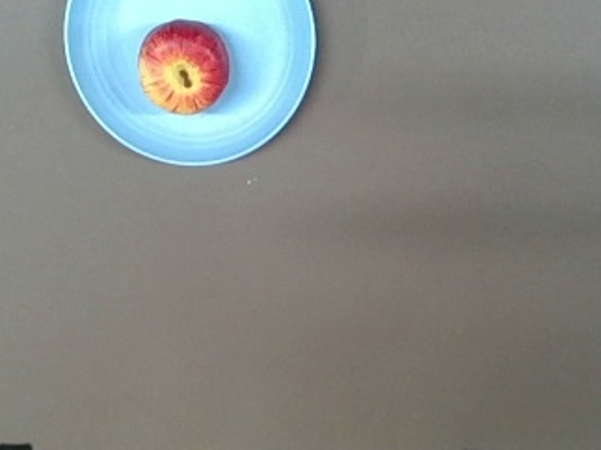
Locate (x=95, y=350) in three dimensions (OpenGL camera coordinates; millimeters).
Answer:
(-194, -119, -680)

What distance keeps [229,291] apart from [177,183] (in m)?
0.11

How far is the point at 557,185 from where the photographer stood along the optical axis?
24.96 inches

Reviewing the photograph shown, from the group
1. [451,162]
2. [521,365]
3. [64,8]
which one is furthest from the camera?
[521,365]

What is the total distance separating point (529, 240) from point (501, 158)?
0.08 m

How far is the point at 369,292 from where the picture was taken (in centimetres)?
66.2

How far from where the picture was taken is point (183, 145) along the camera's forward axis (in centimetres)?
60.4

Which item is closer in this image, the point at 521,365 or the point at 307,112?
the point at 307,112

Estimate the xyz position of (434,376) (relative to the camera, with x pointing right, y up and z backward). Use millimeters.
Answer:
(127, -144, -689)

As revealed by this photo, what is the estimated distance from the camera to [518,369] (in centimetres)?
68.7

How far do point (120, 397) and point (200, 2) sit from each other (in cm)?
37.6

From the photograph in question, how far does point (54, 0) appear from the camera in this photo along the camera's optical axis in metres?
0.58

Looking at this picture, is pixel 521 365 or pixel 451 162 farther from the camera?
pixel 521 365

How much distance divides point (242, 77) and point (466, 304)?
11.35 inches

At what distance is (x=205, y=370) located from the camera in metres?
0.69

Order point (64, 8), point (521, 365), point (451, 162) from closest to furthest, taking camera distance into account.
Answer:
point (64, 8) → point (451, 162) → point (521, 365)

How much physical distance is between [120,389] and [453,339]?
0.32 metres

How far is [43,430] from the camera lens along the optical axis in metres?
0.71

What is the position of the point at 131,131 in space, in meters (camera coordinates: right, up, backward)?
(-0.141, 0.078, -0.600)

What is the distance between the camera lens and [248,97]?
599mm

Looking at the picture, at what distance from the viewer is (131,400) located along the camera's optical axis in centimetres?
69.6

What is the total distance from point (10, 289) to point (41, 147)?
0.14m
